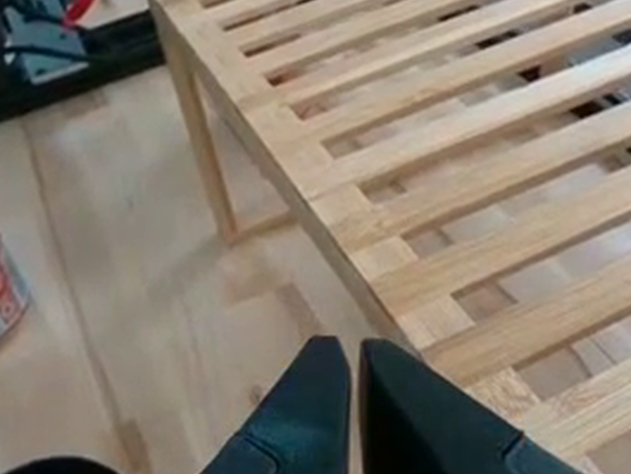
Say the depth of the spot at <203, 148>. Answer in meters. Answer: 0.433 m.
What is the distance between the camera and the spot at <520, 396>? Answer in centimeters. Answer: 17.8 cm.
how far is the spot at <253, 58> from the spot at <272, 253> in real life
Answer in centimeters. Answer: 18.1 cm.
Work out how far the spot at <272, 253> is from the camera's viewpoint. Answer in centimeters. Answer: 46.9 cm.
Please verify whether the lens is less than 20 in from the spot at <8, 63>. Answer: No.
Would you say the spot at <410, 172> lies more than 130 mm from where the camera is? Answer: Yes.
